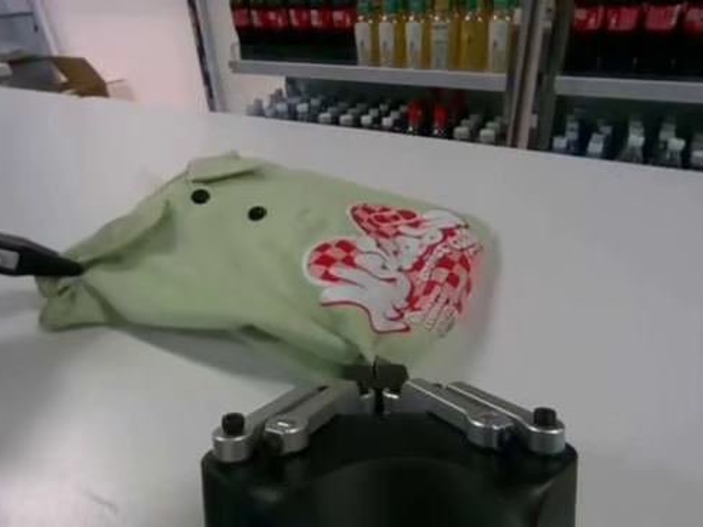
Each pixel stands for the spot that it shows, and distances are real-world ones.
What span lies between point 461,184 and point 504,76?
79.9 cm

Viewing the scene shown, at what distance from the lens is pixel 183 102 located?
2596mm

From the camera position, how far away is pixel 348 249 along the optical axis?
301 mm

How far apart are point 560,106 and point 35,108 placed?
1.210m

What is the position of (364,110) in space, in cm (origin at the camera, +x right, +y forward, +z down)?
(4.1, 149.2, -47.7)

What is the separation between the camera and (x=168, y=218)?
37.0 cm

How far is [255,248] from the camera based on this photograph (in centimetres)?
33.0

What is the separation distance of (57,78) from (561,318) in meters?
3.432

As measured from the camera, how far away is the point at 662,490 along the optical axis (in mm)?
200

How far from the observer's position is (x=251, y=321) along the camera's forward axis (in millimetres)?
274

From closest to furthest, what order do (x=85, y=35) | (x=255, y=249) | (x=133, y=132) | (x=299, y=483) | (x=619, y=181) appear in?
(x=299, y=483)
(x=255, y=249)
(x=619, y=181)
(x=133, y=132)
(x=85, y=35)

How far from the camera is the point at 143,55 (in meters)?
2.556

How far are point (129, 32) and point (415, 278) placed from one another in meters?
2.811

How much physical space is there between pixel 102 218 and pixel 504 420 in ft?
1.400

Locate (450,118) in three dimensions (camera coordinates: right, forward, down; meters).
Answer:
(0.275, 1.314, -0.402)

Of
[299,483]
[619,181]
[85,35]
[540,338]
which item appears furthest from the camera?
[85,35]

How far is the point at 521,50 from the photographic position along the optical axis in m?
1.017

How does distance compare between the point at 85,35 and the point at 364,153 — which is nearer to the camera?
the point at 364,153

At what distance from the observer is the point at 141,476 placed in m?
0.224

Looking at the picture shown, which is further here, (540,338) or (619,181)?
(619,181)

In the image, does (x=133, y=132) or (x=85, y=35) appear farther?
(x=85, y=35)

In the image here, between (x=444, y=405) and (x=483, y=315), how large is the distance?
0.445 feet

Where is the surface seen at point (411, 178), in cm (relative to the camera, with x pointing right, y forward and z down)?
(6.2, 48.7, -8.7)
